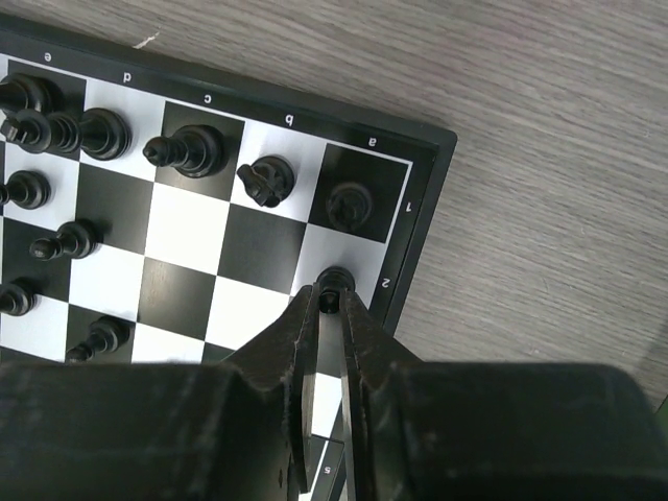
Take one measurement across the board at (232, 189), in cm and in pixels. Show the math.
Real size ≈ 15.4 cm
Endpoints: (51, 189), (439, 189)
Size in pixels = 439 - 51 = 388 px
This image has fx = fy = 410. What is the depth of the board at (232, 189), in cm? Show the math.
Depth = focal length * real size / size in pixels = 410 * 15.4 / 388 = 16.3 cm
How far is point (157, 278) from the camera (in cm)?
17.0
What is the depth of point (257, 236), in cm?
16.1
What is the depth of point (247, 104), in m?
0.15
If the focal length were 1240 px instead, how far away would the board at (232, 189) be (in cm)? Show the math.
Depth = focal length * real size / size in pixels = 1240 * 15.4 / 388 = 49.2 cm
